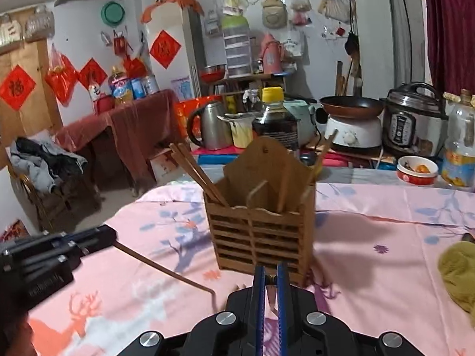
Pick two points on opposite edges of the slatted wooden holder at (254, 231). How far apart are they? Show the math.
Actual size ~ 19.2 cm
Opposite edges: (254, 269), (265, 137)
Apparent size = sqrt((265 - 254)**2 + (269 - 137)**2) = 132 px
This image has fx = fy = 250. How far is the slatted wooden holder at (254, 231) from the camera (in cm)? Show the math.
Distance = focal length * actual size / apparent size = 250 * 19.2 / 132 = 36.4 cm
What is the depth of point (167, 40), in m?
1.90
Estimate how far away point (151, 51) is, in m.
2.00
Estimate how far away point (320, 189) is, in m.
0.59
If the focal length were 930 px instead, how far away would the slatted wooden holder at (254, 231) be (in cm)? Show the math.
Distance = focal length * actual size / apparent size = 930 * 19.2 / 132 = 135.3 cm
